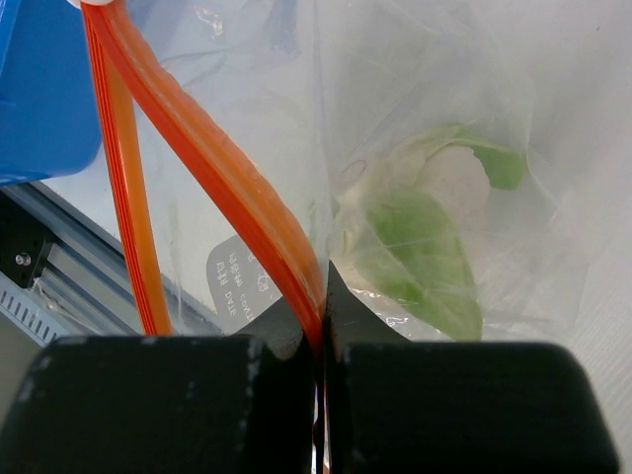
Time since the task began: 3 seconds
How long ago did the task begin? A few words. 3 seconds ago
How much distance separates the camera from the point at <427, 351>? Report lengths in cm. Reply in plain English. About 3 centimeters.
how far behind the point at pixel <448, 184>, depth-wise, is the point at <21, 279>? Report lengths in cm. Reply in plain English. 8 centimeters more distance.
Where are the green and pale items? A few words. inside the clear plastic bag
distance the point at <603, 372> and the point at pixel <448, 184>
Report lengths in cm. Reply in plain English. approx 16 centimeters
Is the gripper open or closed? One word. closed
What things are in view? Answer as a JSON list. ["clear plastic bag", "orange zip strip", "green and pale items", "blue container", "black gripper", "white surface", "metal rail"]
